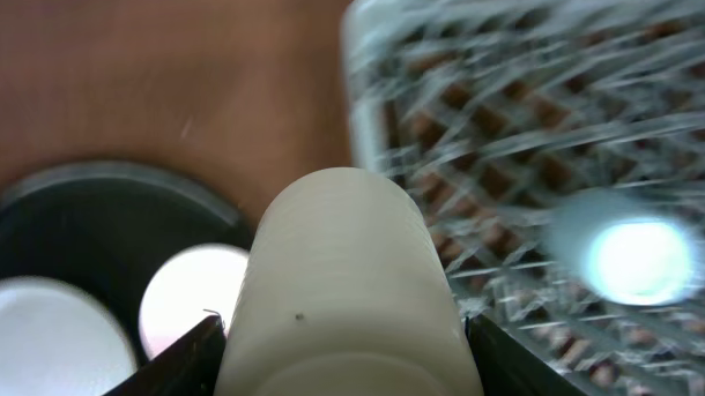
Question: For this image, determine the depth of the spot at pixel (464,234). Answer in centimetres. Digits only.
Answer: 33.8

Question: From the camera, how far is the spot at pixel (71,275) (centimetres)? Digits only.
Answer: 34.9

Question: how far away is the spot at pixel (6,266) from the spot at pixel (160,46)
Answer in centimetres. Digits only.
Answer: 25.4

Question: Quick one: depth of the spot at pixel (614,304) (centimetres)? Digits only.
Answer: 33.9

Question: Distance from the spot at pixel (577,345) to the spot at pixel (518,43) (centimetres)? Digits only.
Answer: 27.7

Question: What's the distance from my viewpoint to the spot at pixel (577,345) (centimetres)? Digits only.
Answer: 34.1

